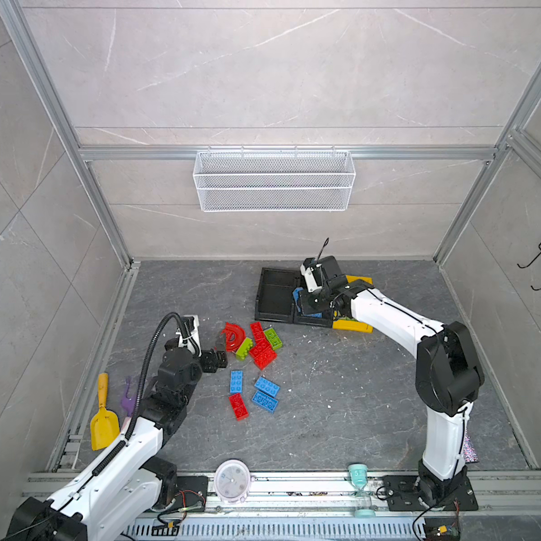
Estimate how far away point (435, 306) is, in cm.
110.4
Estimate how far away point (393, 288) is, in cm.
115.2
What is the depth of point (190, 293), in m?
1.134
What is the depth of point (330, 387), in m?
0.919
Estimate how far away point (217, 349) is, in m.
0.755
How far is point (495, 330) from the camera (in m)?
0.993
